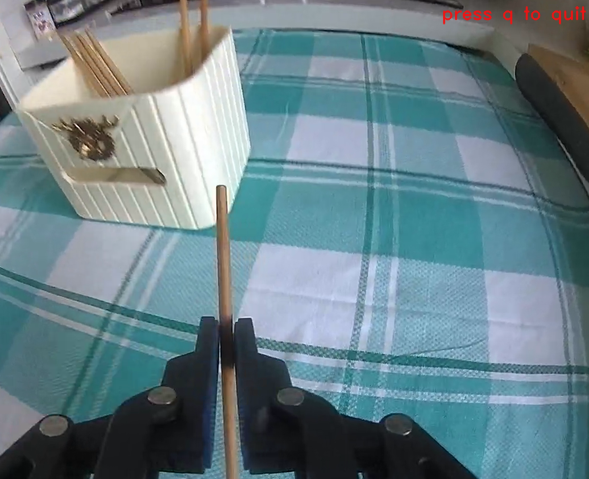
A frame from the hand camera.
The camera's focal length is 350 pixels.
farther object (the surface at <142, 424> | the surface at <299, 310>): The surface at <299, 310>
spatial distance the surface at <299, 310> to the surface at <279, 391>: 153 millimetres
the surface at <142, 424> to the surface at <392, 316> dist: 192 millimetres
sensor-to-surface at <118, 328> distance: 219 millimetres
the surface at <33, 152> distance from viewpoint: 363 millimetres
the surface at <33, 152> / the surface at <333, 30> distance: 517 millimetres
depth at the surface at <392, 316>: 226 millimetres
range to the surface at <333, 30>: 528 millimetres
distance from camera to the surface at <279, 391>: 78 millimetres
